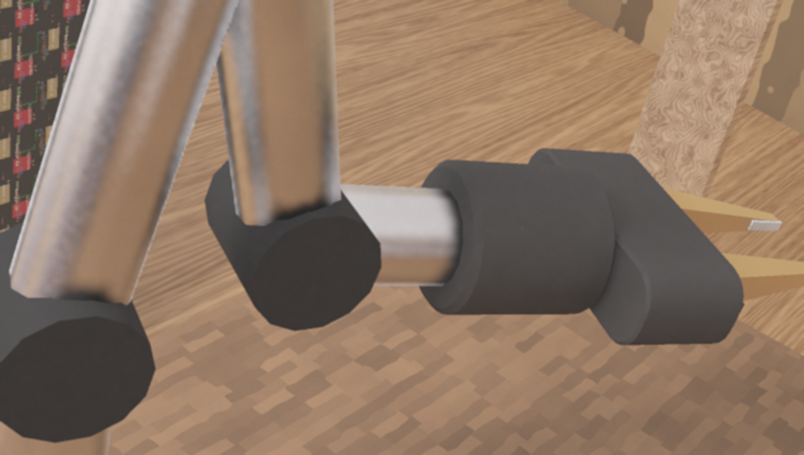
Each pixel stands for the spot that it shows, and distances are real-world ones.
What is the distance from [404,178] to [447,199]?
206.3 cm

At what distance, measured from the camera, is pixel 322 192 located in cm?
44.0

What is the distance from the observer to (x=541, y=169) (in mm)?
511

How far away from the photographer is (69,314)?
0.38 m

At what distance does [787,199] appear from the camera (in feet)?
9.31

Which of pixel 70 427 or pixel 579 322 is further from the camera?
pixel 579 322

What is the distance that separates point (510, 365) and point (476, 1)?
300.6cm

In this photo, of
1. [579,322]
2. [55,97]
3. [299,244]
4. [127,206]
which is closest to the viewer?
[127,206]

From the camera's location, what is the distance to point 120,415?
0.41m

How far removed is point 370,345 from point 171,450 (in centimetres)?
15.8

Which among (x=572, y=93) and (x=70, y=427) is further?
(x=572, y=93)

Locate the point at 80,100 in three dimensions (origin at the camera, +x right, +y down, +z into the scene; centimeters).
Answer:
(-10.2, -4.0, 36.1)

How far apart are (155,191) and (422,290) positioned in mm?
174

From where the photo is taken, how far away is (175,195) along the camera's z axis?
2.31 meters

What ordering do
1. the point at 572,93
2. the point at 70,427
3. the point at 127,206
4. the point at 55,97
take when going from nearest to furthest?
the point at 127,206, the point at 70,427, the point at 55,97, the point at 572,93

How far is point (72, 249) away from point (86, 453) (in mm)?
95

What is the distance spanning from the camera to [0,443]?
42.8 centimetres

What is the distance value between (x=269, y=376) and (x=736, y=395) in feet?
1.01

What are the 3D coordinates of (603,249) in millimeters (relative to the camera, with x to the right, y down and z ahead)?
(89, 10, 501)

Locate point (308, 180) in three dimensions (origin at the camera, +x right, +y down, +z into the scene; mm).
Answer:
(-35, -18, 429)

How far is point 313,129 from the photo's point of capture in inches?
16.31

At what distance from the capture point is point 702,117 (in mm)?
2002

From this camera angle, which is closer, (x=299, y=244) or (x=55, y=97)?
(x=299, y=244)
